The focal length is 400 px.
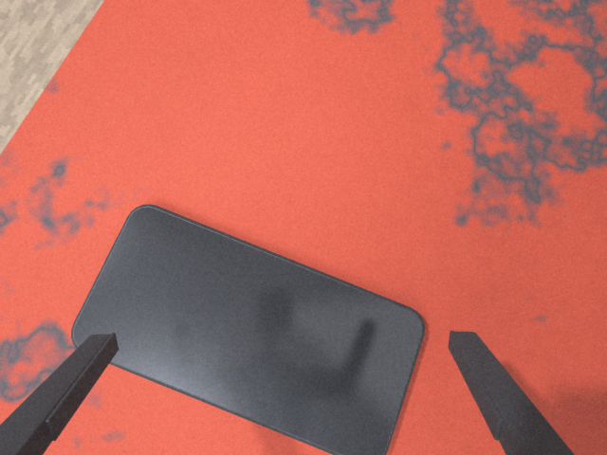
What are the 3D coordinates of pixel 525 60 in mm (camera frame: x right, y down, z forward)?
(128, -96, 230)

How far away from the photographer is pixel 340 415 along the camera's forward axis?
17.8 centimetres

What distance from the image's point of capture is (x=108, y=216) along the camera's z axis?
196mm

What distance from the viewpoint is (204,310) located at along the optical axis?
183 mm

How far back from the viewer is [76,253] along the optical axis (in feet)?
0.629

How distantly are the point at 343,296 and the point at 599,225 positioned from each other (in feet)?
0.476

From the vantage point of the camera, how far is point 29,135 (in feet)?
0.662

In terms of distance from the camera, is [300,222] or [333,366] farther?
[300,222]

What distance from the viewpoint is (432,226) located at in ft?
0.678

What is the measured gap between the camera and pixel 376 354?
0.184m

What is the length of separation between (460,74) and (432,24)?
34 mm

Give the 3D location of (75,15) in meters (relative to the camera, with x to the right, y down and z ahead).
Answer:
(-0.649, -0.603, 1.139)

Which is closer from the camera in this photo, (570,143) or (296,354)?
(296,354)

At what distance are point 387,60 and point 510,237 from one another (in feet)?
0.385

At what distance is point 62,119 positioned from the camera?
20.4 cm

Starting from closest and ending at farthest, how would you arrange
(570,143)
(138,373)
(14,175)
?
(138,373)
(14,175)
(570,143)

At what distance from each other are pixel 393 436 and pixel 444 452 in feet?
0.082
